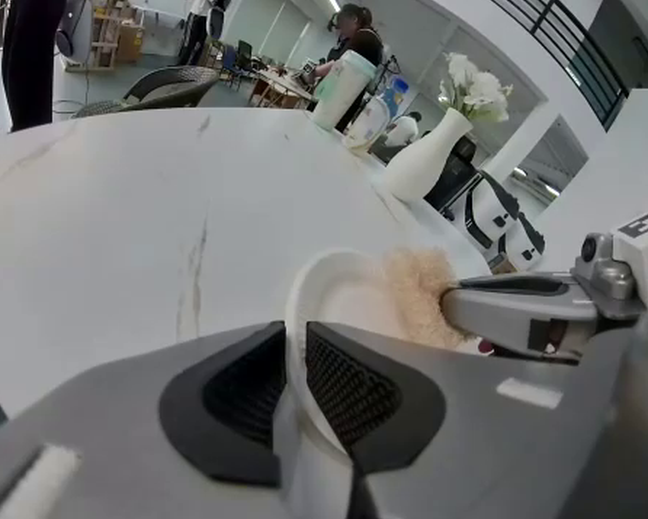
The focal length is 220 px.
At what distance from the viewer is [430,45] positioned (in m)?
2.578

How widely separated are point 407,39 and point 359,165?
480.3 centimetres

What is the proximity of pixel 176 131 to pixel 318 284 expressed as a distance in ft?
0.650

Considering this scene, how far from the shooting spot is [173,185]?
130mm

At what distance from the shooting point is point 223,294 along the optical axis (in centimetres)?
11.5

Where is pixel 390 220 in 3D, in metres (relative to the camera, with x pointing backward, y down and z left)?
(-0.333, -0.058, -0.103)

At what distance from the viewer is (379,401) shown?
0.228ft

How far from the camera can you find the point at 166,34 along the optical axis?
5.617 ft

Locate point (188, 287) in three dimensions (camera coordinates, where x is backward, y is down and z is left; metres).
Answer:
(-0.104, 0.017, 0.071)

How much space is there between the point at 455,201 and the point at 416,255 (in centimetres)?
224.2

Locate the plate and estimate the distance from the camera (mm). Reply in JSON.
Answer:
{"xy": [340, 292], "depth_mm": 160}

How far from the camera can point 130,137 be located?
12.2 centimetres

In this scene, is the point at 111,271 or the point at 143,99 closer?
the point at 111,271

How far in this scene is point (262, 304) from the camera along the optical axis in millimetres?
127

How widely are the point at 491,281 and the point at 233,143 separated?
0.284 m

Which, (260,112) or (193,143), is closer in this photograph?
(193,143)

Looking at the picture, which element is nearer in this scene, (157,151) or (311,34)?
(157,151)

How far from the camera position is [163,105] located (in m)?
0.417
